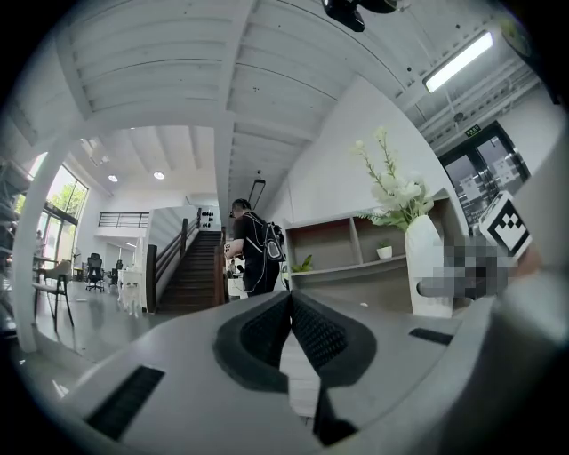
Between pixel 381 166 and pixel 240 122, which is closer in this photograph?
pixel 381 166

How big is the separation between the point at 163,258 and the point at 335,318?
10.259 feet

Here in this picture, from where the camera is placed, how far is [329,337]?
0.200ft

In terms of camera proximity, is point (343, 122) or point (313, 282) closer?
point (313, 282)

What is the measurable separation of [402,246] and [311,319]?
704mm

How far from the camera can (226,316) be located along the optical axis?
0.210ft

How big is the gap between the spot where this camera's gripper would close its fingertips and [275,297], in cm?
2.2

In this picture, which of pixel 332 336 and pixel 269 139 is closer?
pixel 332 336

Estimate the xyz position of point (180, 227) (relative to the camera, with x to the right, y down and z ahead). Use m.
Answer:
(-2.716, 0.034, 2.950)

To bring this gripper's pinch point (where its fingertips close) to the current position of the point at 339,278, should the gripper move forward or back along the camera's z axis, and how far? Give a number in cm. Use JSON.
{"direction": "forward", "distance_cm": 47.4}

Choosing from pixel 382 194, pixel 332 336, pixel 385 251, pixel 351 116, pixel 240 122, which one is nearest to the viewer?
pixel 332 336

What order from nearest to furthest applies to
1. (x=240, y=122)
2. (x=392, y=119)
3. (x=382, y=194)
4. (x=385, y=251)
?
(x=382, y=194), (x=385, y=251), (x=392, y=119), (x=240, y=122)

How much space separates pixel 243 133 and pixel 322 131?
1104 mm

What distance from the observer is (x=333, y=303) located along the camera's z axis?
0.268ft

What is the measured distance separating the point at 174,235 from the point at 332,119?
12.139 ft

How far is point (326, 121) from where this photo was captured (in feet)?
4.273

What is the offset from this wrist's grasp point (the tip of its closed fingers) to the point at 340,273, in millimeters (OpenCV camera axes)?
(246, 168, 470)

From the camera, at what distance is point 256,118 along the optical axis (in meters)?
1.477

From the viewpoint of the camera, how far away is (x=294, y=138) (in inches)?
74.82

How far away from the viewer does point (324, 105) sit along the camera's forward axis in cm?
132.1

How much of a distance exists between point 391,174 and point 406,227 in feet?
0.314

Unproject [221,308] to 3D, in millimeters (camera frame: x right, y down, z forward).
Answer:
(-41, 54, 74)

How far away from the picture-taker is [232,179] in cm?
262.5

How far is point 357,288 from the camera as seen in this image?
22.02 inches

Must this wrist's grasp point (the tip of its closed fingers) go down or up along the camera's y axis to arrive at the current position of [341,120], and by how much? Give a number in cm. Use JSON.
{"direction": "up", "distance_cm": 112.7}

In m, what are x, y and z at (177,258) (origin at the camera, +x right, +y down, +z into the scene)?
(-2.430, 0.726, 2.477)

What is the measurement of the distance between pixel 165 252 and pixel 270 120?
117.89 inches
